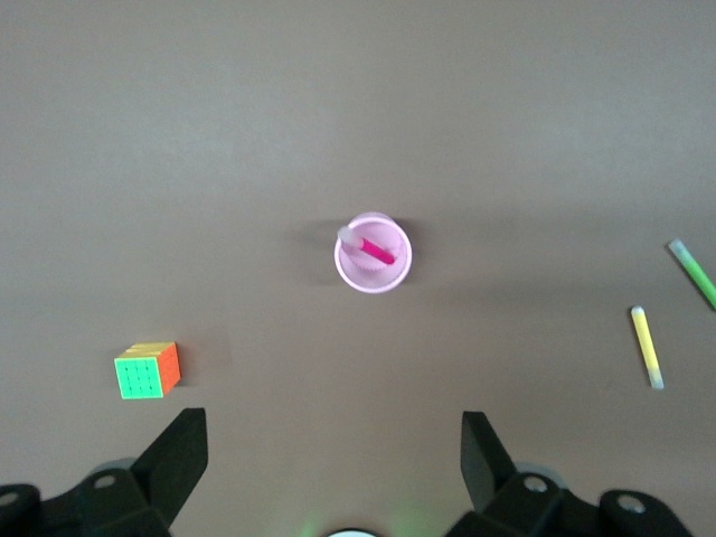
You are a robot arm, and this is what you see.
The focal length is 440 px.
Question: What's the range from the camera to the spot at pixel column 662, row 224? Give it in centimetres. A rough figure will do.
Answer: 59 centimetres.

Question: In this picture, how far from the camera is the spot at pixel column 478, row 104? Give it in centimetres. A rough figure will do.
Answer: 56 centimetres.

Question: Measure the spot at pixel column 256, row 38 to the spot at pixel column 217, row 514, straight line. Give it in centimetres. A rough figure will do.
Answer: 71 centimetres.

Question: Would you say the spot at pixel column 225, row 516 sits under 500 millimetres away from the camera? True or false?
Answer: False.

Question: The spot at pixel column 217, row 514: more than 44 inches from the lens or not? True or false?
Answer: False.

